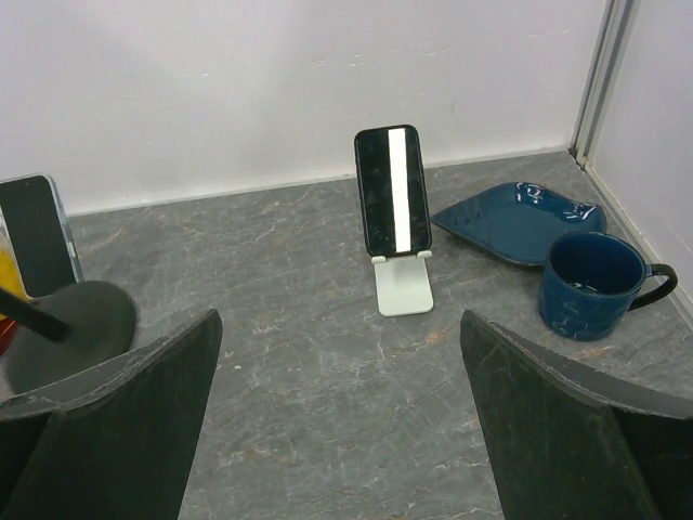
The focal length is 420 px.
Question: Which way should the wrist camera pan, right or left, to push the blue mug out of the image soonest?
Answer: left

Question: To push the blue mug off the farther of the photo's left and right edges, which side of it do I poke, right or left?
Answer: right

